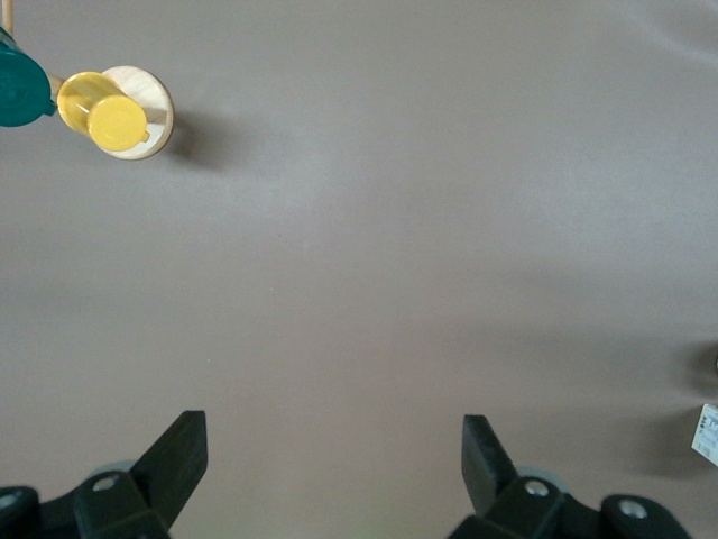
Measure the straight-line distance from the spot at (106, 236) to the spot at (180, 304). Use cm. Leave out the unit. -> 15.4
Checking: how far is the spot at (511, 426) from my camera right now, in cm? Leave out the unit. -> 66.0
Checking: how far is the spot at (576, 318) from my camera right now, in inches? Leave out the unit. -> 24.8
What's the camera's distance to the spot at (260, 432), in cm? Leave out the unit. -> 69.2
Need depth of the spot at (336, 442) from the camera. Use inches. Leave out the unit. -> 27.0
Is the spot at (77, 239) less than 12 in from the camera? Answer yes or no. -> No.
